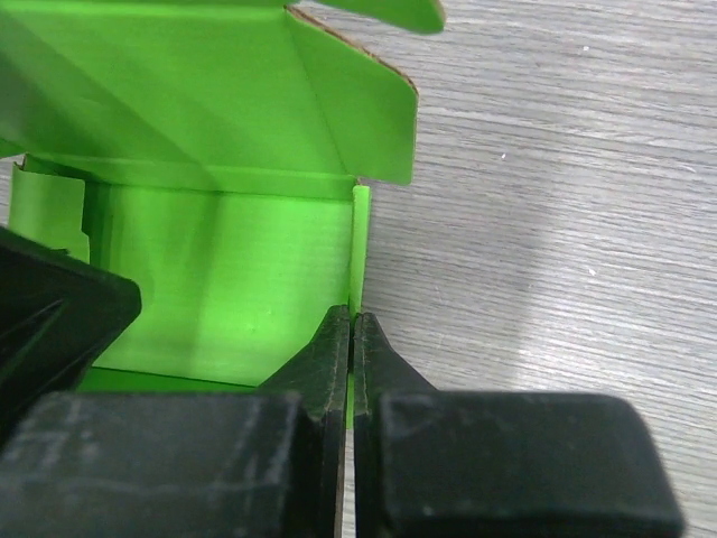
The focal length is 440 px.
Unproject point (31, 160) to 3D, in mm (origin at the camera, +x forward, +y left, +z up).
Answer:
(150, 114, 37)

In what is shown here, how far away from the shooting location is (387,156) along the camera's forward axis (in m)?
0.13

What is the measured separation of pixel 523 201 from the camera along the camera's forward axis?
0.16 m

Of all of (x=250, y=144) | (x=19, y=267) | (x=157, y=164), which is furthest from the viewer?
(x=157, y=164)

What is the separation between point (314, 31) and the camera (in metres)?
0.08

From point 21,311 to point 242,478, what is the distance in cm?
10.2

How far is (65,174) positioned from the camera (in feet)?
0.54

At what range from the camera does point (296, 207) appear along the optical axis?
164 mm

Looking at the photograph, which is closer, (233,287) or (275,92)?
(275,92)

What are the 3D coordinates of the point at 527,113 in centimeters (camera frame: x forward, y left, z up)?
(16.1, -6.2, 5.7)

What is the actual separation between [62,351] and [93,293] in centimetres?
1.7

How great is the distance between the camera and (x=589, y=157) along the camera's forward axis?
15.8cm

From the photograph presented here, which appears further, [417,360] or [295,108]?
[417,360]

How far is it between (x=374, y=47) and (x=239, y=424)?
6.55 inches

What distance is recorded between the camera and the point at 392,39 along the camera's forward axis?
0.548ft

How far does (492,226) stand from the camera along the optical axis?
162mm

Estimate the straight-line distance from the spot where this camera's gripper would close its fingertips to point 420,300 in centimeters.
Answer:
3.0

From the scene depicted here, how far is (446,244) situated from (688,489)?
0.395 ft

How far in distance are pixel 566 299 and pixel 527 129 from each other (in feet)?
0.21

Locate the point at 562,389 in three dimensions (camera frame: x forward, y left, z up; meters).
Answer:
(0.158, -0.074, -0.044)

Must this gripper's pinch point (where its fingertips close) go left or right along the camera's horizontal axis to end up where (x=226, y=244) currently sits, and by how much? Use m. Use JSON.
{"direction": "left", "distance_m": 0.048}

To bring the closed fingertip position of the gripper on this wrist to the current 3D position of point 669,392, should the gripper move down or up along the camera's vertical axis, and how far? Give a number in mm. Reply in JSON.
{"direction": "down", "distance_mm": 26}

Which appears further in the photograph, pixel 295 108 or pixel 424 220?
pixel 424 220

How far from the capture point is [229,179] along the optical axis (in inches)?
6.12

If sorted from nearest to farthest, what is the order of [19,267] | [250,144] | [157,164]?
1. [19,267]
2. [250,144]
3. [157,164]

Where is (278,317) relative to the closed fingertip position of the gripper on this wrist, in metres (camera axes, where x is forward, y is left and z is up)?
(0.016, 0.028, -0.001)

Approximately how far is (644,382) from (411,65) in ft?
0.47
